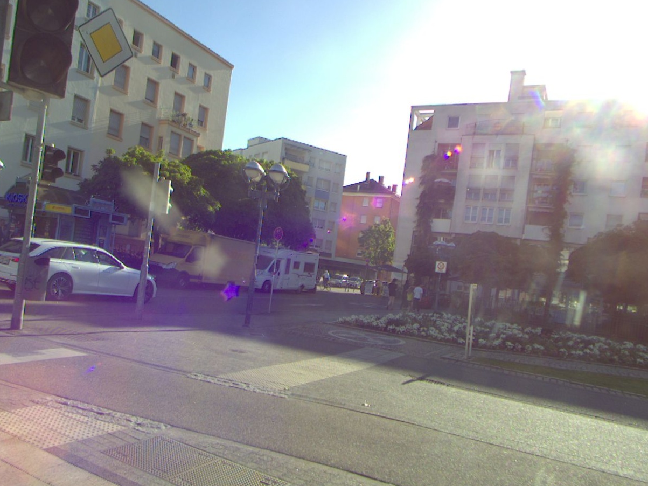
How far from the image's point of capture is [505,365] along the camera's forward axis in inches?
456

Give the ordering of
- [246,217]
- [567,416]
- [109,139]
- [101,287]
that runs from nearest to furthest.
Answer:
[567,416]
[101,287]
[246,217]
[109,139]

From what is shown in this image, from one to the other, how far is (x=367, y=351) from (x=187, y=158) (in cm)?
2694

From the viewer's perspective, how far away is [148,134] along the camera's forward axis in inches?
1538

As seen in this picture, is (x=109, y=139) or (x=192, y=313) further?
(x=109, y=139)

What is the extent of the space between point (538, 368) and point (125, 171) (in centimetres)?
2149

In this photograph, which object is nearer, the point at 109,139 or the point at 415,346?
the point at 415,346

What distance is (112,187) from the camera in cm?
2586

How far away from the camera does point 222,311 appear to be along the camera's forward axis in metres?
17.4

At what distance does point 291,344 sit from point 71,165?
27909 mm

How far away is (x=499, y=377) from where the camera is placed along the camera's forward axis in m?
10.3

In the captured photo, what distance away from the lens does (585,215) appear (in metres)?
47.8

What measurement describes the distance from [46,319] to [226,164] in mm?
23769

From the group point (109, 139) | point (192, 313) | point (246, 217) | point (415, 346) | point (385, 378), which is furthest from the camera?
point (109, 139)

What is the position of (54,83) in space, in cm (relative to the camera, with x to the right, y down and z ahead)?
(-194, -110, 370)

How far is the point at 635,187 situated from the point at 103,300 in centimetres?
4514

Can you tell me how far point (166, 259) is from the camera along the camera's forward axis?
2376 centimetres

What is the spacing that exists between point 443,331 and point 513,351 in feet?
8.36

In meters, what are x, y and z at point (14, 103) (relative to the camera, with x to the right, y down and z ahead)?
(-2.11, -0.91, 3.47)

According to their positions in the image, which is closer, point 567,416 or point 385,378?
point 567,416

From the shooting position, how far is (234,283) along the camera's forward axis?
2771cm

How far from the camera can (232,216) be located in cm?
3078

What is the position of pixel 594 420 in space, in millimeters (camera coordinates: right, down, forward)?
(3729, 2385, 7707)
